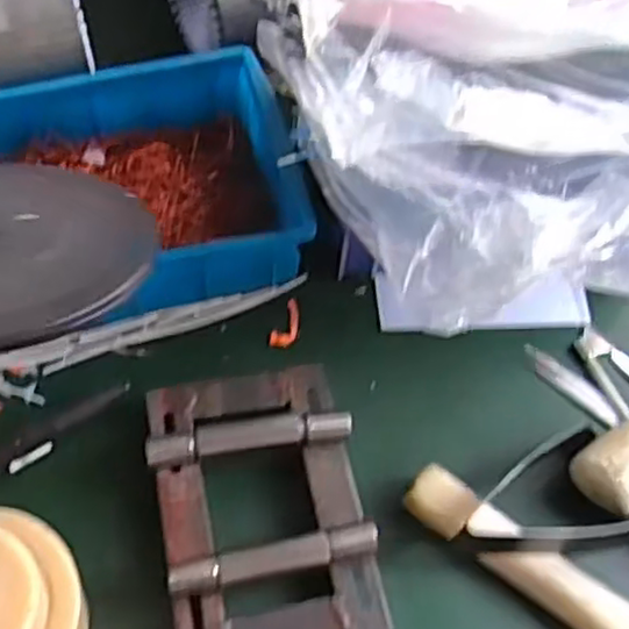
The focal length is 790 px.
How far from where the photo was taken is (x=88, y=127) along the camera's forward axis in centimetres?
69.7

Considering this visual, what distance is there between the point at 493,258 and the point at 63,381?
0.344m

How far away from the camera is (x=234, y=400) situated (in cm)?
58.3

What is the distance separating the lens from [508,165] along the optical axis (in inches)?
21.10

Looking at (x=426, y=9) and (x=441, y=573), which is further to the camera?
(x=441, y=573)

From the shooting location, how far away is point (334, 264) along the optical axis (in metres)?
0.666

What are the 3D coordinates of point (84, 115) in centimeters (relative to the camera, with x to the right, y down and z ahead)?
(-20.4, -17.6, 69.0)

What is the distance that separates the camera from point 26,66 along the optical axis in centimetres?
66.0

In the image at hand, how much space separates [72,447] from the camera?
1.943 ft

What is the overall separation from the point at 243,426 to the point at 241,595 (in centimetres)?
11.5

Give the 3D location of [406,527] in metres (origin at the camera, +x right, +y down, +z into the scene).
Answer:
(0.064, 0.150, 0.566)

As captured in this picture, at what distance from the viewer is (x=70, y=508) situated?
22.42 inches

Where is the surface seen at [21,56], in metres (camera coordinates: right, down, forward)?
(-0.247, -0.218, 0.655)

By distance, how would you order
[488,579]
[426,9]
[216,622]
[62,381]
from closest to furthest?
[426,9], [216,622], [488,579], [62,381]

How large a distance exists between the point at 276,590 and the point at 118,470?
0.498 ft

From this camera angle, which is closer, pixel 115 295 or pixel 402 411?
pixel 115 295

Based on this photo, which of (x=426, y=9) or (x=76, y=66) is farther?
(x=76, y=66)

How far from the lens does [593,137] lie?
0.524m

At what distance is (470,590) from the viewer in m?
0.555

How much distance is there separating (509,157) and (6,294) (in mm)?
332

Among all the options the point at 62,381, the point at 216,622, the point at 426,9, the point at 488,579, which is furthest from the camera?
the point at 62,381

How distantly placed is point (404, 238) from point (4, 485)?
33.1 cm

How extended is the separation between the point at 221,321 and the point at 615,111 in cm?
33.1
